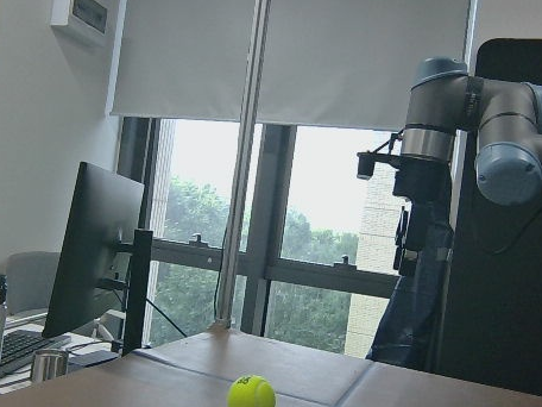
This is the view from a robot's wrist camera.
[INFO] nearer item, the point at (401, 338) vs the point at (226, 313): The point at (226, 313).
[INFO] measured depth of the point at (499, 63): 229 centimeters.
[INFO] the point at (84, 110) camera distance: 271 centimeters.
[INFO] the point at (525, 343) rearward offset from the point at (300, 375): 98 centimeters.
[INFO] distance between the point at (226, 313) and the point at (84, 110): 172 centimeters.
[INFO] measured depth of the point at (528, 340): 203 centimeters.
